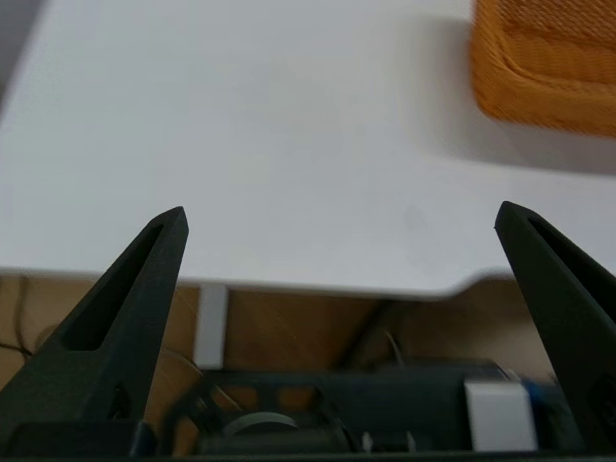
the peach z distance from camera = Not in view.
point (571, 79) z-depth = 18.4 inches.
